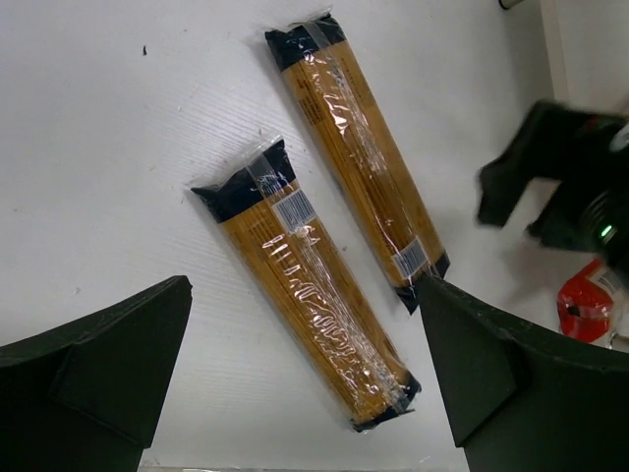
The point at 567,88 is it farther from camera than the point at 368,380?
yes
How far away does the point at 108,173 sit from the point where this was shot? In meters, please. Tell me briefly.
Its depth is about 0.266 metres.
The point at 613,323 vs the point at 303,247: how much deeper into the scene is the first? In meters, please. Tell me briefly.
My estimate is 0.133 metres.
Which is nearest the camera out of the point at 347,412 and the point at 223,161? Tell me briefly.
It's the point at 223,161.
